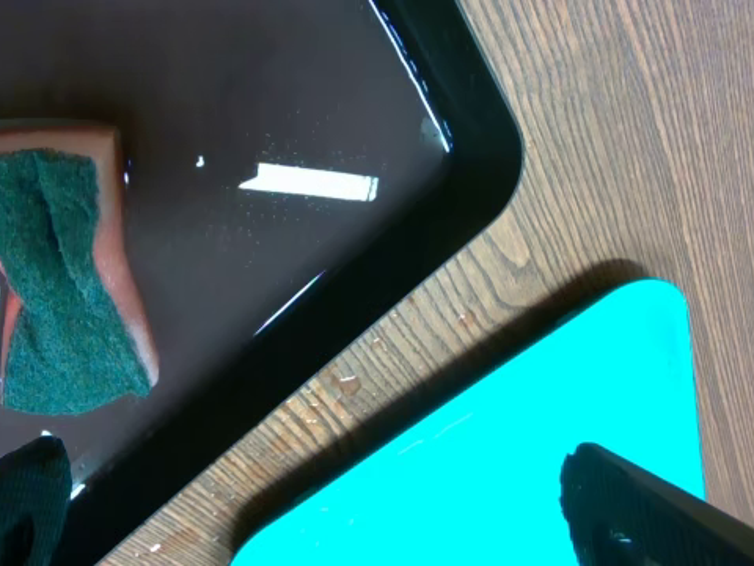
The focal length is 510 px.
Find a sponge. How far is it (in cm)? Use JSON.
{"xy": [21, 183], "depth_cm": 14.1}
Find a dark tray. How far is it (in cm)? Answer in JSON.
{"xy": [244, 84], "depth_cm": 17.7}
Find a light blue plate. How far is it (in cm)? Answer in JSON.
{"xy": [446, 500], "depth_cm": 31.3}
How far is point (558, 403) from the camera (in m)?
0.310
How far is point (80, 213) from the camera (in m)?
0.149
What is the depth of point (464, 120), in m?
0.194
